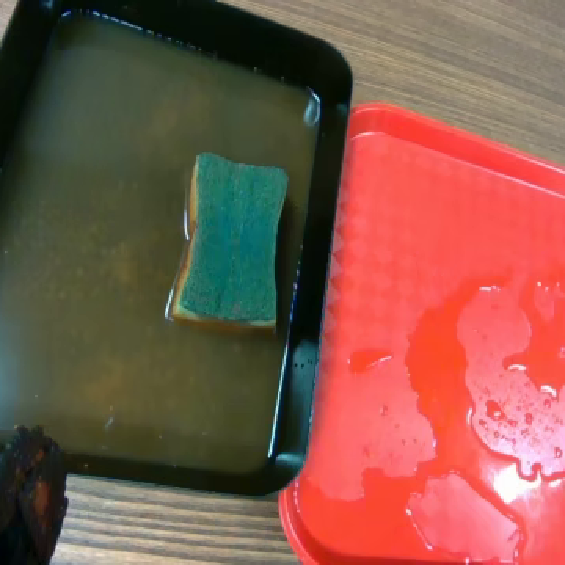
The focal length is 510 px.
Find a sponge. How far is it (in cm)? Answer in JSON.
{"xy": [233, 240], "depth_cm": 27.5}
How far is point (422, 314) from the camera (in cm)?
33.3
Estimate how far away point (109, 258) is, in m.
0.276
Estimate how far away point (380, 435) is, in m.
0.301
